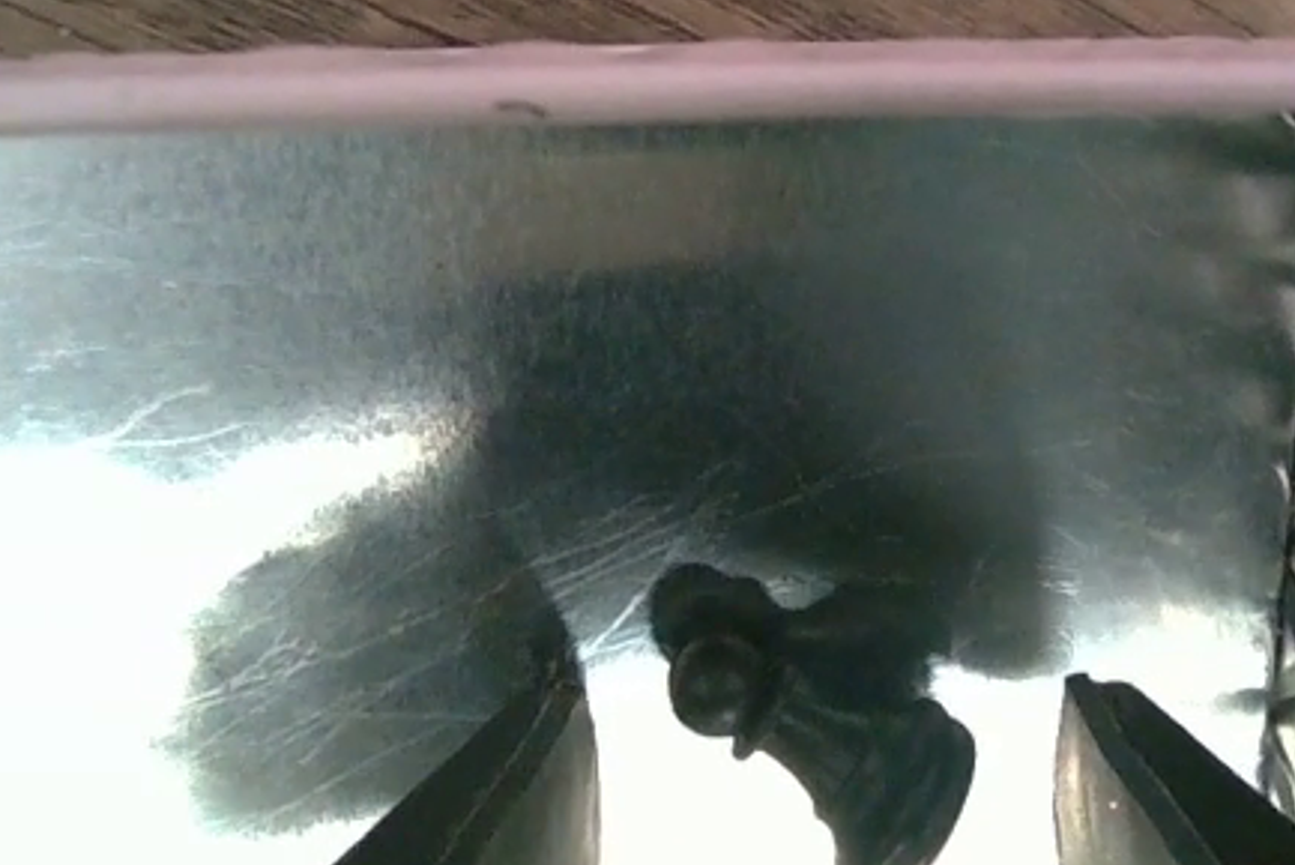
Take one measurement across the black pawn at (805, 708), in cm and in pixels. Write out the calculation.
Actual size: about 2.5 cm
Endpoints: (729, 634), (944, 842)
Size in the image = sqrt((944 - 729)^2 + (842 - 634)^2) = 299 px
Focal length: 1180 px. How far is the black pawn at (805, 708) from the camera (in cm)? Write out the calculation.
Depth = focal length * actual size / size in the image = 1180 * 2.5 / 299 = 9.9 cm
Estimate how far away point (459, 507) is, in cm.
9.1
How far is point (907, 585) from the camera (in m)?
0.100
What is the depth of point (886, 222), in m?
0.093
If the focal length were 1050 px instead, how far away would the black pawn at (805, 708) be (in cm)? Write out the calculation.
Depth = focal length * actual size / size in the image = 1050 * 2.5 / 299 = 8.8 cm
